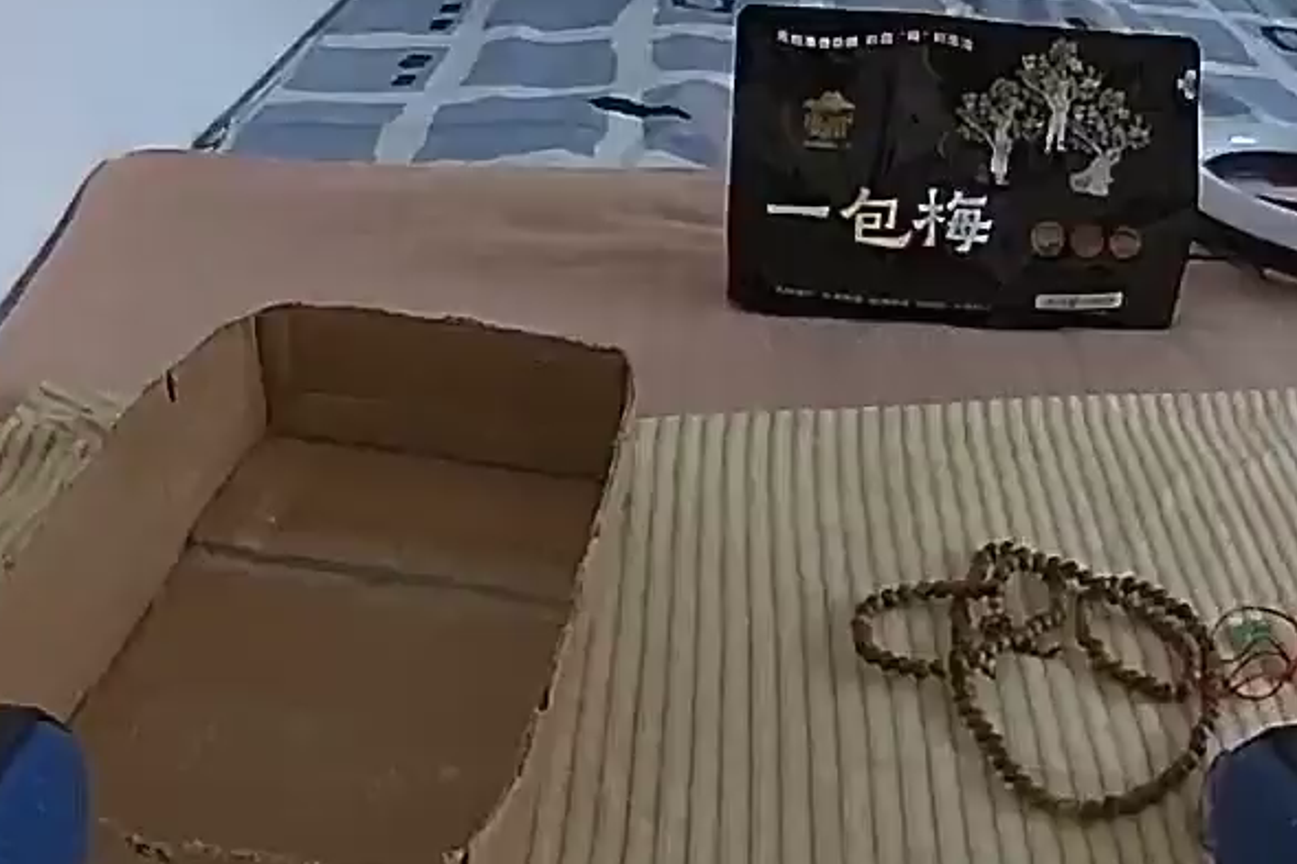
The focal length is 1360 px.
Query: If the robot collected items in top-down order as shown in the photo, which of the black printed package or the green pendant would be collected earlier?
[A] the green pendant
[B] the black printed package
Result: [B] the black printed package
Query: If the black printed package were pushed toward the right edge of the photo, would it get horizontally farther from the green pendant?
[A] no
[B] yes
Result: [A] no
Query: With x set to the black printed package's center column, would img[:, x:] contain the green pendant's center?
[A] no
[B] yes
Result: [B] yes
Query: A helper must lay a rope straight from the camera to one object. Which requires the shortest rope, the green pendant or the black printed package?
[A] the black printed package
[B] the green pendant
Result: [B] the green pendant
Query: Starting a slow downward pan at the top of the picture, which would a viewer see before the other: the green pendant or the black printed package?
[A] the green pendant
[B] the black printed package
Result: [B] the black printed package
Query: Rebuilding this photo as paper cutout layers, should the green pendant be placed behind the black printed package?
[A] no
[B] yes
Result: [A] no
